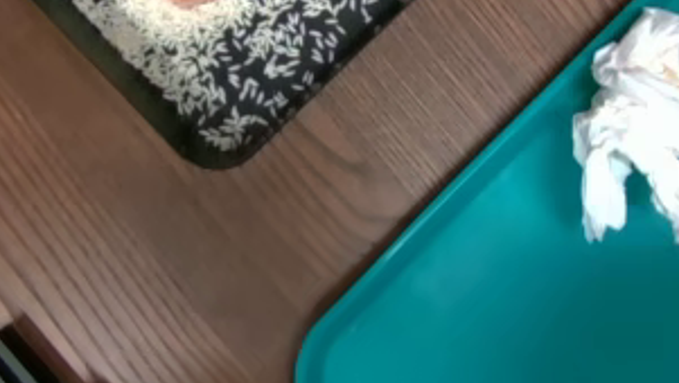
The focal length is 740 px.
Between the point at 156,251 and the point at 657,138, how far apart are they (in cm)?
25.6

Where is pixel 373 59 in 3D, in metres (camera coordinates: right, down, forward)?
(0.017, -0.070, 0.387)

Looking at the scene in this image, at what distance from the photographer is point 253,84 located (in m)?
0.38

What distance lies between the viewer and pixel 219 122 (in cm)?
38.4

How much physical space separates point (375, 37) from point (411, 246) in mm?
111

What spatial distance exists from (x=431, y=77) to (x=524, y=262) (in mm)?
108

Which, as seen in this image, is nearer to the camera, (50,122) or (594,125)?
(594,125)

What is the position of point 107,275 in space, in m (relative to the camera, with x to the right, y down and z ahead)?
(-0.126, 0.045, 0.391)

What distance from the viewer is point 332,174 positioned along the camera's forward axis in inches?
15.33

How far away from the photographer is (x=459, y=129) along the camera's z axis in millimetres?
389

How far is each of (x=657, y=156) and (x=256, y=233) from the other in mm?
202

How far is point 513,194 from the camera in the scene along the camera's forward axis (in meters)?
0.39

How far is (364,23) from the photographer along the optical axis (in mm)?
382

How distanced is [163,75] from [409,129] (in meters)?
0.13

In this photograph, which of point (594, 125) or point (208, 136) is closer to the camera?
point (594, 125)

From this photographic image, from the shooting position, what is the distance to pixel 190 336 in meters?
0.39

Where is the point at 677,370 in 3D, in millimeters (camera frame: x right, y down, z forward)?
(177, 94, 393)

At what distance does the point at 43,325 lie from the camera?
1.284 ft

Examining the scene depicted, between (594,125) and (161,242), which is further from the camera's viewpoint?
(161,242)

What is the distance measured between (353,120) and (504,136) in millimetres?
78

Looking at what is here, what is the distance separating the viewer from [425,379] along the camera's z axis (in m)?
0.39
